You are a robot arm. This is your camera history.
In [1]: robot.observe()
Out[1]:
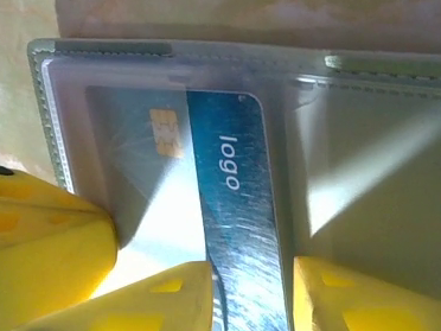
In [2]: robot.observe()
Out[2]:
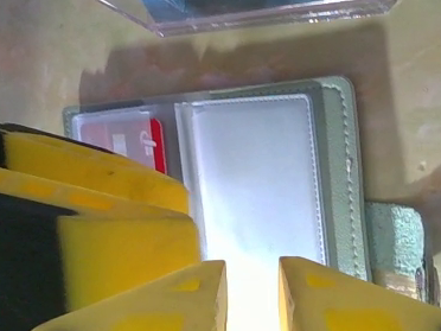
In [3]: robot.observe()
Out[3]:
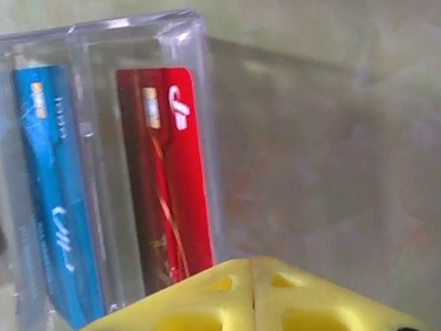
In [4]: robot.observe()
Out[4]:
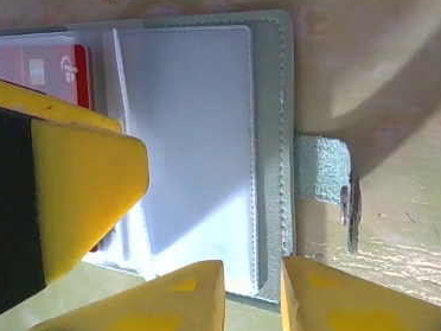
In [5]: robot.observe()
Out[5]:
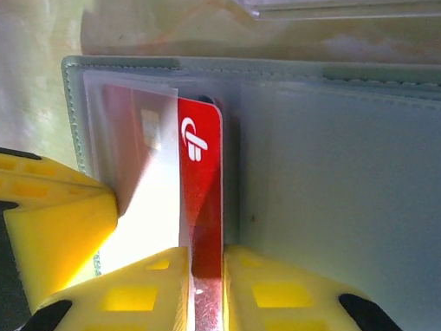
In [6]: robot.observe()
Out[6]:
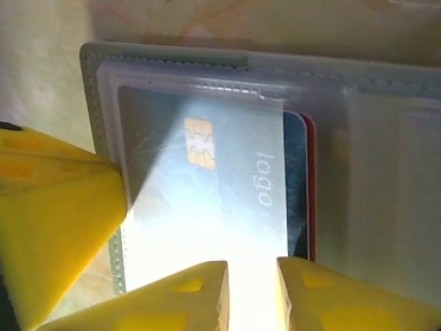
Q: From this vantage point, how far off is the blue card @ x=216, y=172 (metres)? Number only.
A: 0.102
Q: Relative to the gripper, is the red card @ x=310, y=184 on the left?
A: nope
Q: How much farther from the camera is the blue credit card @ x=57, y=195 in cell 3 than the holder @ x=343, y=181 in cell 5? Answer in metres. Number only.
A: 0.077
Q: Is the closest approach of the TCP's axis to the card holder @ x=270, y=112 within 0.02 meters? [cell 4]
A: yep
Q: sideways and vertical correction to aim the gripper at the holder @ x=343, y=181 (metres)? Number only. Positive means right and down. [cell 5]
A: [0.030, -0.031]
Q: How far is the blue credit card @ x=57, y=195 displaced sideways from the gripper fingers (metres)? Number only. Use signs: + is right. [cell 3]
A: -0.063
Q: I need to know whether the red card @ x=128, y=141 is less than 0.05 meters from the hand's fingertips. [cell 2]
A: nope
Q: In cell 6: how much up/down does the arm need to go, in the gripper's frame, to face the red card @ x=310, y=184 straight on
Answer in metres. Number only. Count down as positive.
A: -0.021
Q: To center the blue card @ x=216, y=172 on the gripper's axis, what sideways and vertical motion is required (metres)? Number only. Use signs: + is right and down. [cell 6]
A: [-0.008, -0.015]
